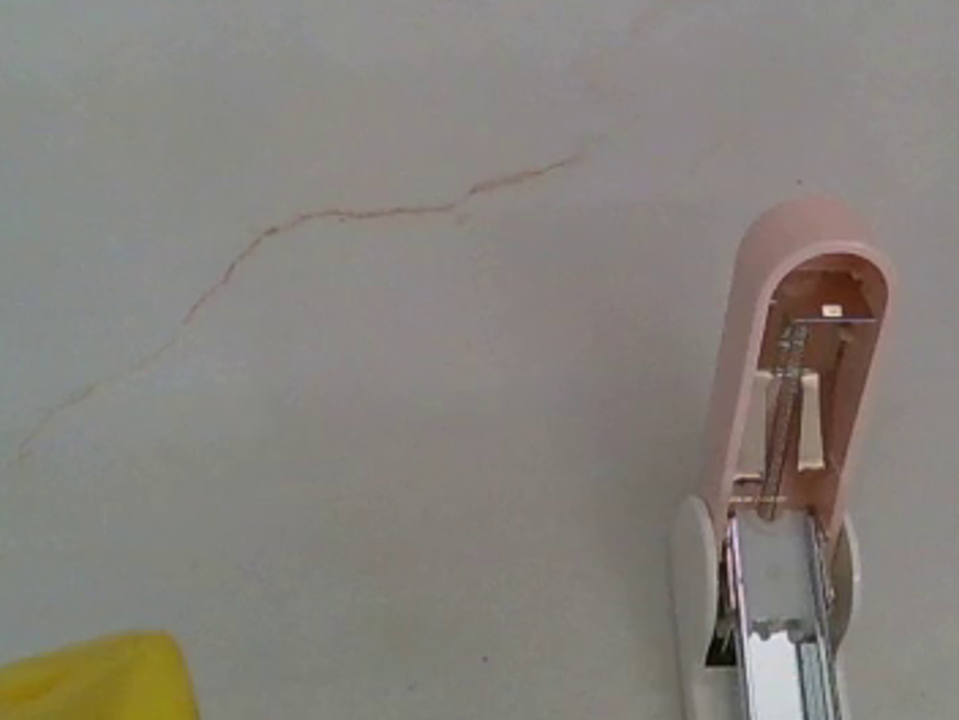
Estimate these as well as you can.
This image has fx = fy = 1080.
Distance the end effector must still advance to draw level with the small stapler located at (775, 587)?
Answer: The small stapler located at (775, 587) is 0.070m ahead.
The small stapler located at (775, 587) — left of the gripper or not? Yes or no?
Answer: no
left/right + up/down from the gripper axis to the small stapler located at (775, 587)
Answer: Go 0.022m right and 0.051m down.
